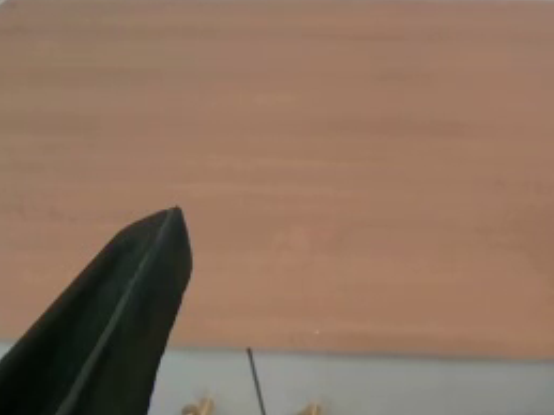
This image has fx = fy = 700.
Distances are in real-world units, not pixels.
(1) Compute the norm of the vector from pixel (x=31, y=165) to pixel (x=193, y=396).
Solution: Approximately 25.7 cm.
(2) Which of the two, pixel (x=193, y=396) or pixel (x=31, y=165), is further from the camera?
Solution: Looks like pixel (x=31, y=165).
(3) Depth of pixel (x=416, y=73) from the viewer?
Solution: Looks like 68.0 cm.
(4) Tell me how far into the scene pixel (x=383, y=289) sits, measured from the camera.
Solution: 44.5 cm.
